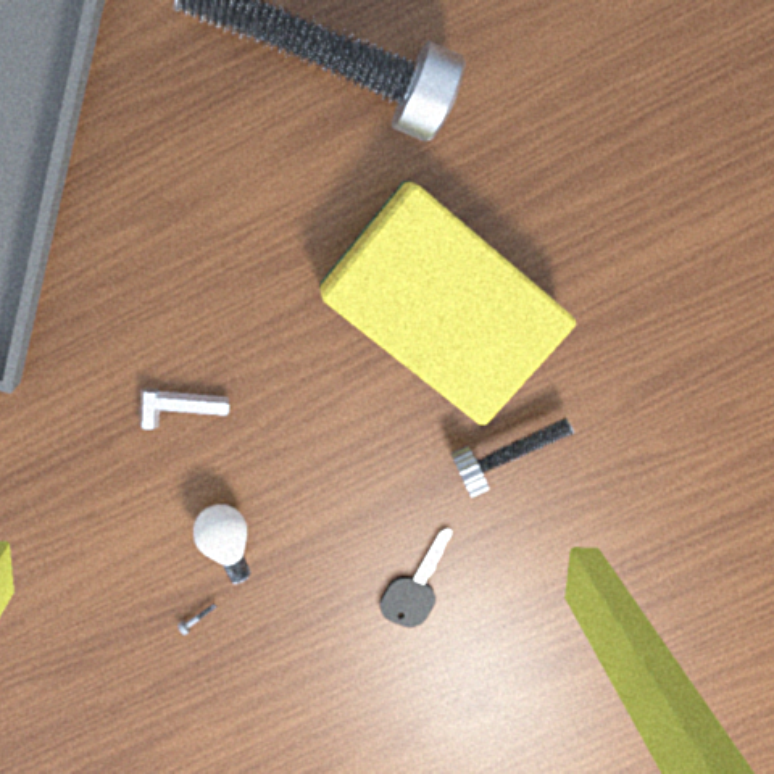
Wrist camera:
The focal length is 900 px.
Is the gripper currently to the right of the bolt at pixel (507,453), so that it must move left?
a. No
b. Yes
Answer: a
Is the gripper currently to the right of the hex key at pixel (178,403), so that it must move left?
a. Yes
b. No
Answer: a
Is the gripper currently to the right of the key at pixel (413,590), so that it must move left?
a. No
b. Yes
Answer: a
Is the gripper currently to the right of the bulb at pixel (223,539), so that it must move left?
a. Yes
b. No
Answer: a
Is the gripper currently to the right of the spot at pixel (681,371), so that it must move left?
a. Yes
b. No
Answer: b
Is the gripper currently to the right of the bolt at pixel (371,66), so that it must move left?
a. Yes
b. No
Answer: b
